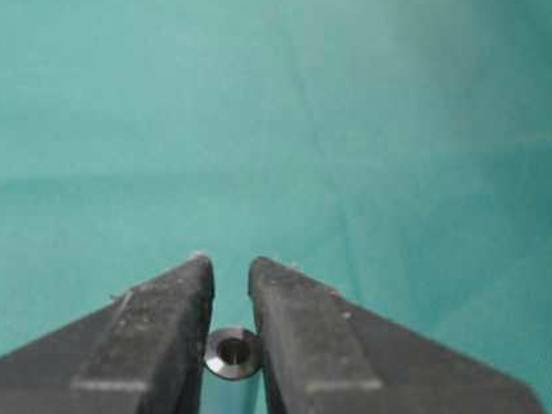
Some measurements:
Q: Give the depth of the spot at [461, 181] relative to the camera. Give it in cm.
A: 38.6 cm
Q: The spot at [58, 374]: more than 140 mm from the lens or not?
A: no
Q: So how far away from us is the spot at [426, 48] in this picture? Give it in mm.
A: 449 mm
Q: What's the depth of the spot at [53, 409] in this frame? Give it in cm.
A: 7.6 cm
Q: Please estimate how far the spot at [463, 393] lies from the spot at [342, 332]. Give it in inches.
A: 0.9 in
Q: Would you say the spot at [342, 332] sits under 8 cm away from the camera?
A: no
